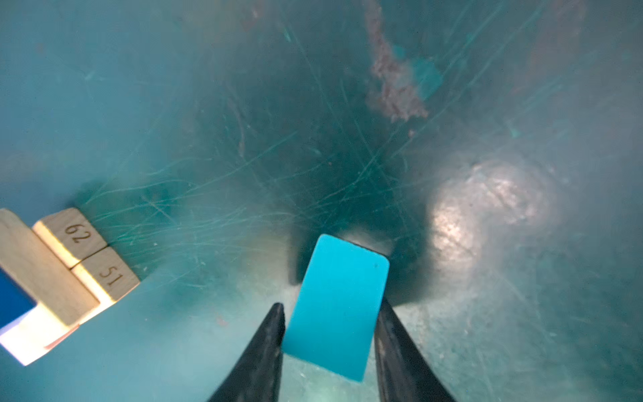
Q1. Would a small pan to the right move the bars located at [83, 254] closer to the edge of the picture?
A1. yes

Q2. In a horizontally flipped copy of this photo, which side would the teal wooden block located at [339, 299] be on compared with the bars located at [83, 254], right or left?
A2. left

